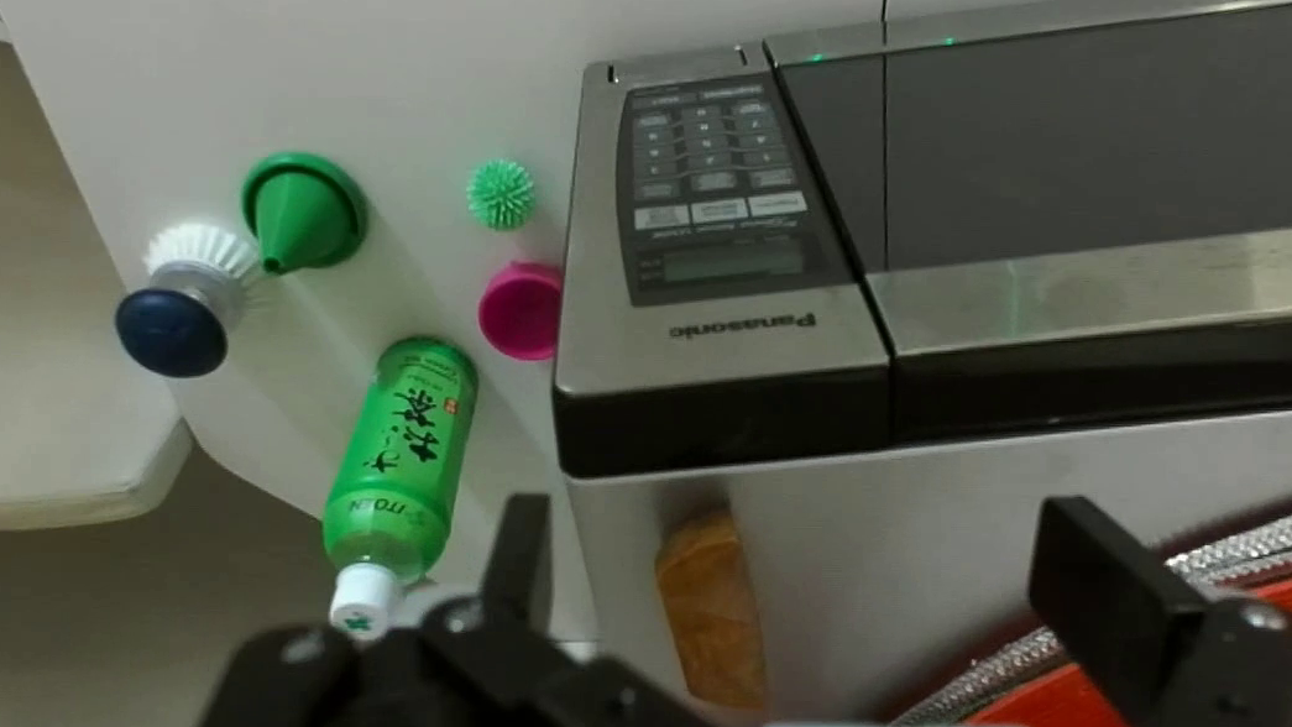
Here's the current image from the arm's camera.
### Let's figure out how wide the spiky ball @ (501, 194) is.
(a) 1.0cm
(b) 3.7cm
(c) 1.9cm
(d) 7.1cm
(b)

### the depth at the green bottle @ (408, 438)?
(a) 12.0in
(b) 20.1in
(b)

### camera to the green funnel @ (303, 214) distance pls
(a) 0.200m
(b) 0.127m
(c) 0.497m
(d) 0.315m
(c)

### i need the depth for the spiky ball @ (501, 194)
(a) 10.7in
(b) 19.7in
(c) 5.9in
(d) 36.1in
(b)

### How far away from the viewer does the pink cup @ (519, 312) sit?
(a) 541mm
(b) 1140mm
(a)

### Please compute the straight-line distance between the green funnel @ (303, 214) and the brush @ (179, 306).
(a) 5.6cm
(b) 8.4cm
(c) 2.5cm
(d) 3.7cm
(b)

